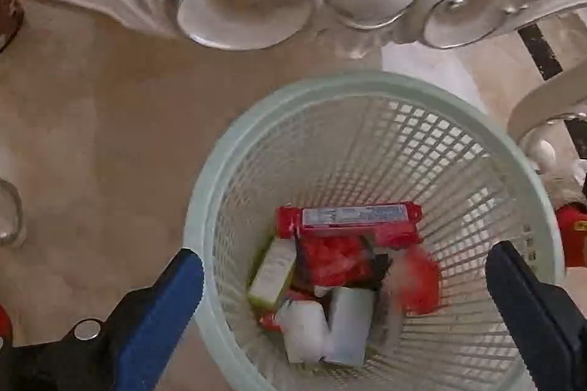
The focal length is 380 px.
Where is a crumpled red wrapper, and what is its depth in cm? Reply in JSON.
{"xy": [421, 280], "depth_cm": 33.7}
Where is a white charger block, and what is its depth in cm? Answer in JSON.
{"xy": [350, 320], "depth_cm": 32.7}
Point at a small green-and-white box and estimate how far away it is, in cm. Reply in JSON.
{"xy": [273, 274], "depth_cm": 34.5}
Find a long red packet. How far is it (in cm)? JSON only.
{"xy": [350, 225], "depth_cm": 34.9}
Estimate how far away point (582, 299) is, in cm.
49.1
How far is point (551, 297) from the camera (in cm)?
7.9
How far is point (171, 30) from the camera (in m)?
0.166
